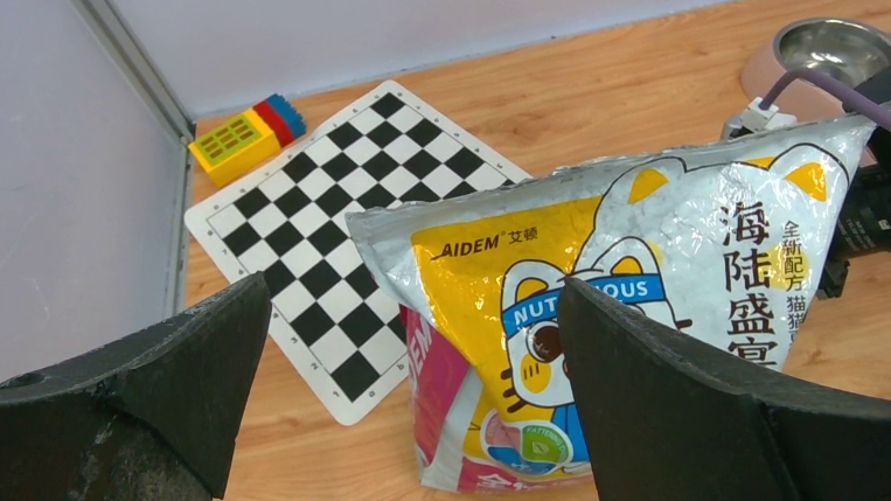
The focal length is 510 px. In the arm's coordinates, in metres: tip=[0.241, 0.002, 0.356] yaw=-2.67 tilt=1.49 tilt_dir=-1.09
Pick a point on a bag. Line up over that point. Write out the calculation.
Bag: at (690, 227)
Going straight down, the gripper lands at: (457, 444)
Gap right in the picture ~ 0.143 m
Gap up in the picture ~ 0.092 m
Picture right, in the arm's axes = (cos(yaw), sin(yaw)) = (cos(-2.67), sin(-2.67)) = (-0.891, -0.454)
Picture up, in the arm's axes = (-sin(yaw), cos(yaw)) = (0.454, -0.891)
Move = gap right * picture right + gap up * picture up = 0.143 * (-0.891, -0.454) + 0.092 * (0.454, -0.891) = (-0.086, -0.147) m
New position = tip + move = (0.241, 0.002) + (-0.086, -0.147) = (0.155, -0.145) m
Distance to move = sqrt((-0.086)**2 + (-0.147)**2) = 0.170 m
Lined up before moving (within 0.02 m)? 0.170 >= 0.02, so no
